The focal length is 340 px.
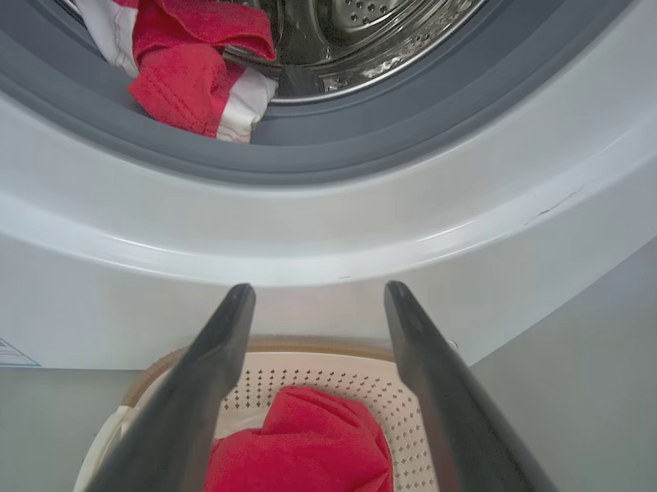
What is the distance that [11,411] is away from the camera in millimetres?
330

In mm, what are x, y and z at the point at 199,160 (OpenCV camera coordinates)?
(-85, -56, 218)

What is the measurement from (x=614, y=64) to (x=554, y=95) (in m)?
0.027

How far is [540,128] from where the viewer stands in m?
0.185

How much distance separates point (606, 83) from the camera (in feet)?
0.540

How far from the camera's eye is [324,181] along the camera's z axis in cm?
22.5

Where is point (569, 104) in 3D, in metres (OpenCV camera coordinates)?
(0.125, -0.074, 0.174)

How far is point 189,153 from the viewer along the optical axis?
215mm

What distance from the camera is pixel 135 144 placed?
0.208 meters

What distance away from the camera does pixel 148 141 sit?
0.206m

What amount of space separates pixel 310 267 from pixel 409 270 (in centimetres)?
7.5

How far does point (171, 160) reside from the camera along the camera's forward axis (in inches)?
8.56

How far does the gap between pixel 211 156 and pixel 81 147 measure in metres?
0.079

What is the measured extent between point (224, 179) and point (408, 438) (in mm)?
295

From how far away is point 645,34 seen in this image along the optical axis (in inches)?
5.81

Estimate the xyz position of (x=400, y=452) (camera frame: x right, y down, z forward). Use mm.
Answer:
(75, 217, 337)
